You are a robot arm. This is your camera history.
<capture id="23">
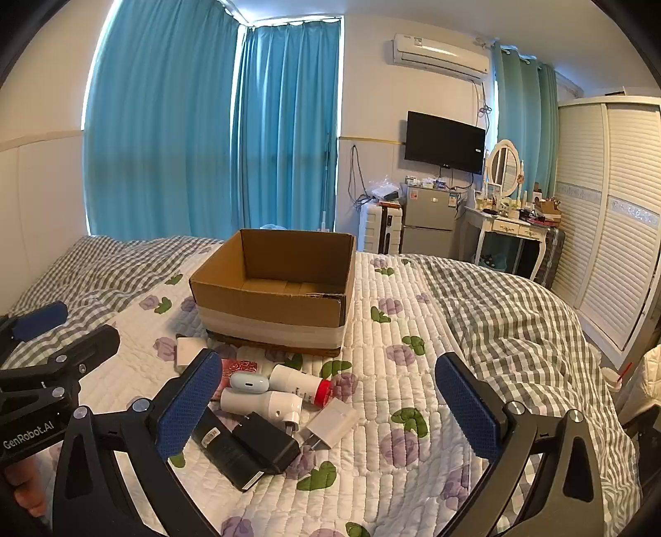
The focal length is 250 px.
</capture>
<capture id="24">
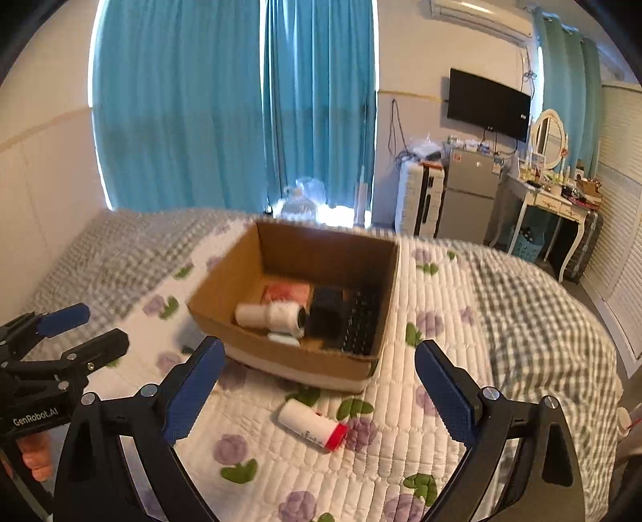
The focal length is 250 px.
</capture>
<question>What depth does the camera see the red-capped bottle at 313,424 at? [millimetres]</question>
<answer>233mm from the camera.</answer>
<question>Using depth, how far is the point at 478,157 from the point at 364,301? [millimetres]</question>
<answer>Around 1574mm.</answer>
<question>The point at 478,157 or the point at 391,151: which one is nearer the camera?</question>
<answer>The point at 478,157 sits closer.</answer>
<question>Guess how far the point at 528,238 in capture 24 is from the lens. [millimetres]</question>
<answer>Maybe 1422mm.</answer>
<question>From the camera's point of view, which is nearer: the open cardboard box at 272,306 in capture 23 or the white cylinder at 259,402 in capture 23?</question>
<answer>It looks like the white cylinder is nearer.</answer>
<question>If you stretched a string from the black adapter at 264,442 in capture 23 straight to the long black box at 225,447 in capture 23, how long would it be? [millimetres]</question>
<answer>Roughly 44mm.</answer>
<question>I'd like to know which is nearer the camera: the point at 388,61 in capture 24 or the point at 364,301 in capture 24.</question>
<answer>That would be the point at 364,301 in capture 24.</answer>
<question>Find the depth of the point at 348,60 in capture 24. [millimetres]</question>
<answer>About 1462mm from the camera.</answer>
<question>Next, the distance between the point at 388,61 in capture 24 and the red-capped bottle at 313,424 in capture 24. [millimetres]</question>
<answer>Roughly 2172mm.</answer>
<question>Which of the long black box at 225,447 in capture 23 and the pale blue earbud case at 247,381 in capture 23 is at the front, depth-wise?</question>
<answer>It's the long black box.</answer>
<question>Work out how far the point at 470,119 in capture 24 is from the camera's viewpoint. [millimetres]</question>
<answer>1366mm, roughly.</answer>
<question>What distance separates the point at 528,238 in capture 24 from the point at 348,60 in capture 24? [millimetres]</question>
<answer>Around 2015mm, point to point.</answer>
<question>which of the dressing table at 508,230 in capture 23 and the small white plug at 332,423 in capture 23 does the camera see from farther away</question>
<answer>The dressing table is further away.</answer>
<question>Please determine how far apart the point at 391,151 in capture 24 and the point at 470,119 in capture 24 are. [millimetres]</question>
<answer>They're about 722mm apart.</answer>
